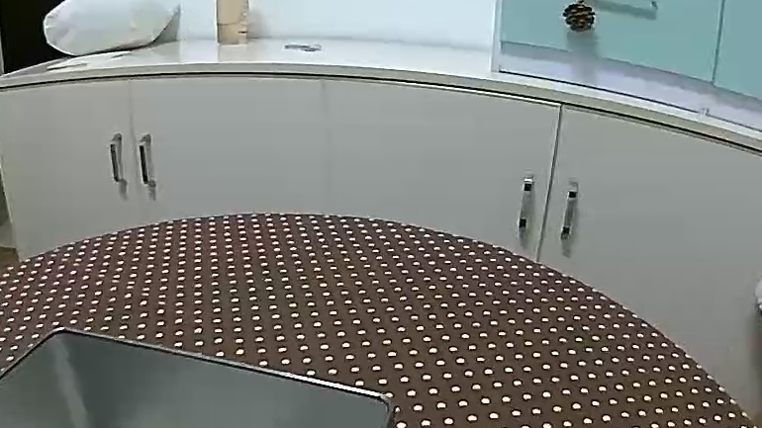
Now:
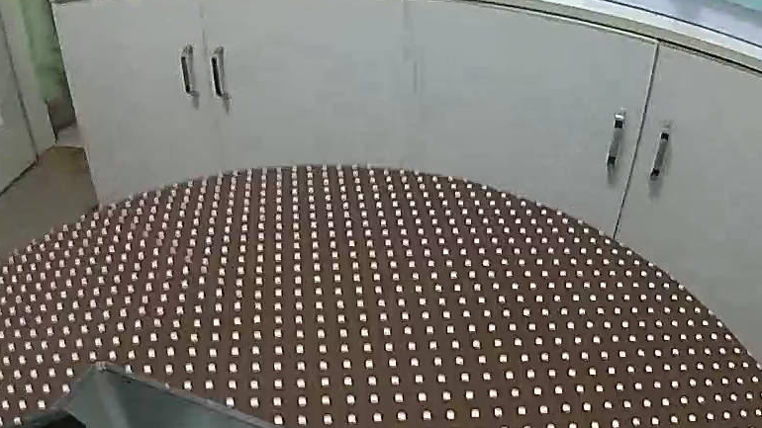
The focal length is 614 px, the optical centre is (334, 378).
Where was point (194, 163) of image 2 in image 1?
hidden
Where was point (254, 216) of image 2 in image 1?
[191, 254]
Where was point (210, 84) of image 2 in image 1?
[137, 172]
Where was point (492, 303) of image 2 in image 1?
[418, 310]
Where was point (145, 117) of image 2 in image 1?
[74, 206]
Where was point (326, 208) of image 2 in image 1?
[257, 245]
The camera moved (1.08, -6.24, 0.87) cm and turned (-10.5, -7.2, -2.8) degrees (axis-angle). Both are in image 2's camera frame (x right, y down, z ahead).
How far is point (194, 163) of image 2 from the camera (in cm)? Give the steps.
Match in image 1: hidden, so can't triangulate
Depth by eye ~ 117.3 cm
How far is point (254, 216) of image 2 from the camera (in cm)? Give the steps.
Match in image 1: (191, 254)
Lens distortion: small
Corrected for the turn = (191, 254) rotated by (10.5, 7.2, 2.8) degrees = (274, 130)
Disparity in y = 130 - 216 = -86 px
Pixels from centre = 130 - 378 = -248 px
Depth = (focal length * move down - pixels from centre * move ahead) / disparity = (614 * (-6.24) - (-248) * 0.87) / (-86) = (-3831.36 - (-215.76)) / (-86) = -3615.6 / (-86) = 42.0 cm
